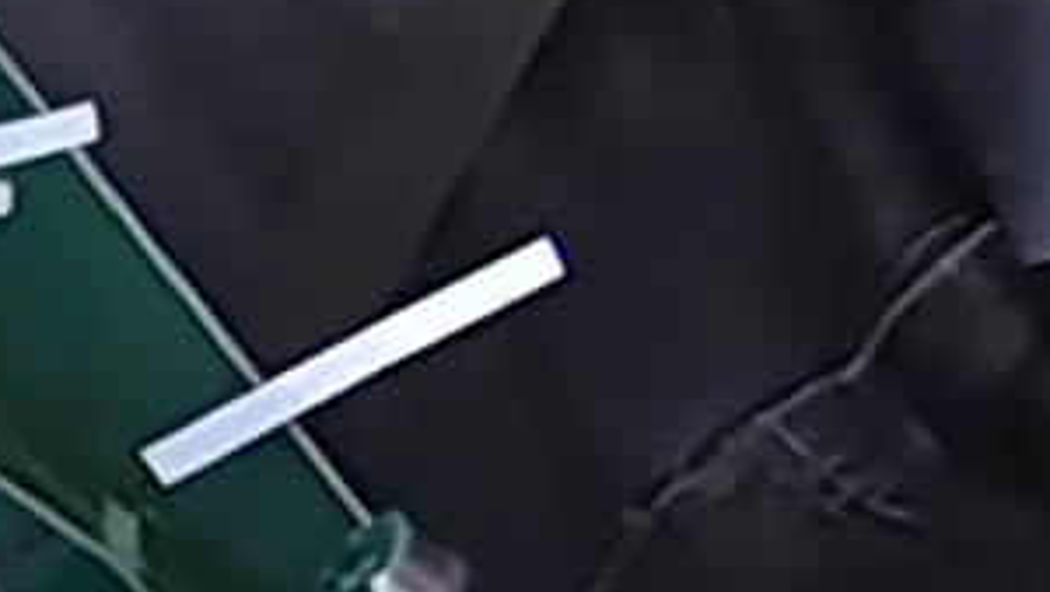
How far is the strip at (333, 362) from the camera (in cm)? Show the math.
Edge pixels: (147, 475), (561, 251)
True size ~ 5.7 cm
Size in pixels = sqrt((561 - 147)**2 + (475 - 251)**2) = 471 px
Focal length ~ 2470 px
Depth = focal length * true size / size in pixels = 2470 * 5.7 / 471 = 29.9 cm
